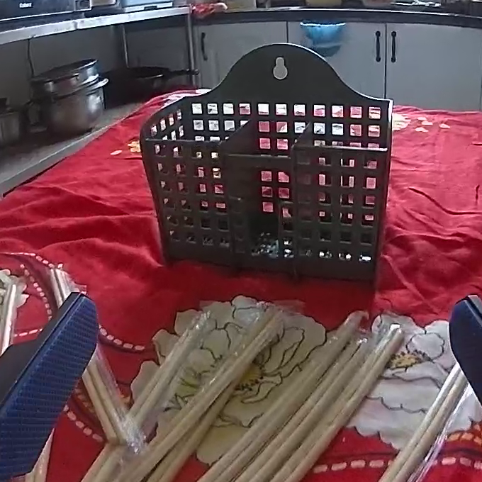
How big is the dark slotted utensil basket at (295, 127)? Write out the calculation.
Physical span ≈ 17.6 cm
Opposite edges: (251, 268), (277, 44)
Span in pixels = √((277 − 251)² + (268 − 44)²) = 226 px
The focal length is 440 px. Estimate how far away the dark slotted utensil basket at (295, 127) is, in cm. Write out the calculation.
Distance = focal length × physical span ÷ span in pixels = 440 × 17.6 ÷ 226 = 34.3 cm
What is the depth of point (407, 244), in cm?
33.5
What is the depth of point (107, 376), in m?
0.224
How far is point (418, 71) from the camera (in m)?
1.681
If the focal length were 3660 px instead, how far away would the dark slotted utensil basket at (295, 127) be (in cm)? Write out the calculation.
Distance = focal length × physical span ÷ span in pixels = 3660 × 17.6 ÷ 226 = 285.0 cm
